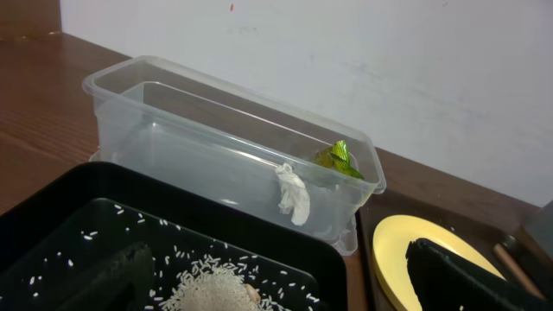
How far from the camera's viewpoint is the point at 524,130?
558 mm

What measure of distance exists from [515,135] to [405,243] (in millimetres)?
401

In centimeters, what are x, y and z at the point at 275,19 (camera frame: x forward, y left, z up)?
(51.9, 0.7, 25.4)

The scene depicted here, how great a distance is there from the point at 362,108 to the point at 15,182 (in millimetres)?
542

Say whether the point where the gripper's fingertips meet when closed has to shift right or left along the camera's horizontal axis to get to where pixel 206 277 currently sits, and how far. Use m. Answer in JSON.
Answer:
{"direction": "left", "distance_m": 0.064}

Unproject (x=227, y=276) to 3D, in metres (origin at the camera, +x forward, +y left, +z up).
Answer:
(0.254, 0.047, -0.110)

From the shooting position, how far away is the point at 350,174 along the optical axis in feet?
0.932

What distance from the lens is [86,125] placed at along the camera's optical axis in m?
0.369

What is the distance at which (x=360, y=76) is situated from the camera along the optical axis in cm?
54.8

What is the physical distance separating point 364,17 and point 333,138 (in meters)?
0.264

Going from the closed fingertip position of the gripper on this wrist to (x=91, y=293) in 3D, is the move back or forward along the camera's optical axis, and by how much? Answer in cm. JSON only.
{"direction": "back", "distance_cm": 2.9}

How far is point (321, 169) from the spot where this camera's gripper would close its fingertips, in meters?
0.179

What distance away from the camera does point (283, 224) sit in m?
0.319

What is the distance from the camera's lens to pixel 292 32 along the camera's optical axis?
525 millimetres

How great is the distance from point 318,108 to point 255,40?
0.185m

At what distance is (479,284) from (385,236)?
31.5 centimetres

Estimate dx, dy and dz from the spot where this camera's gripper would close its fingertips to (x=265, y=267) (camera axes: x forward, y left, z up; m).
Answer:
(0.180, 0.012, -0.076)

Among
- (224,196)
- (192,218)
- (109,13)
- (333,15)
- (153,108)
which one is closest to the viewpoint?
(153,108)

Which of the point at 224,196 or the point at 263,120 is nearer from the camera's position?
the point at 224,196

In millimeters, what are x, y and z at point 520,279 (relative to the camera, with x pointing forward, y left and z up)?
(388, -337, -172)

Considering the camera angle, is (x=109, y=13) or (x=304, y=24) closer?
(x=304, y=24)

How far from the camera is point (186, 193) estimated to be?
270mm

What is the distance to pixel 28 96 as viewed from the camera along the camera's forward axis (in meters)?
0.381

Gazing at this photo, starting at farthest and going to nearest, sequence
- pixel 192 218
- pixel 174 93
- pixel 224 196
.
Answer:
pixel 174 93
pixel 224 196
pixel 192 218

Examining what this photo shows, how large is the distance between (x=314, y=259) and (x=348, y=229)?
0.092 metres

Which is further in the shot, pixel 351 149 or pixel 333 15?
pixel 333 15

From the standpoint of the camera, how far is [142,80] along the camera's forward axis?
1.159 feet
